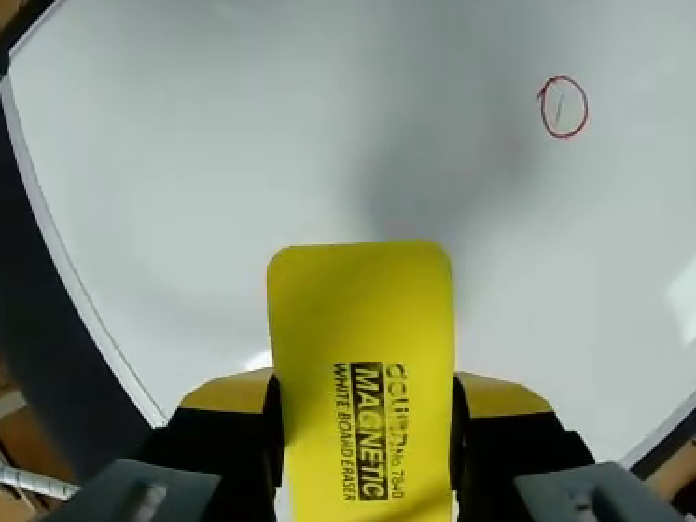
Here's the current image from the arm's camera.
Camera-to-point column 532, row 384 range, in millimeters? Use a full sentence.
Looking through the camera, point column 532, row 384 is about 224 mm away.

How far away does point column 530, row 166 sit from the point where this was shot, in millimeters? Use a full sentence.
From the viewpoint of this photo, point column 530, row 166 is 208 mm away.

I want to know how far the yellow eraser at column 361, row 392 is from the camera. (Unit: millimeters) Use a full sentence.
From the lens, the yellow eraser at column 361, row 392 is about 90 mm away.

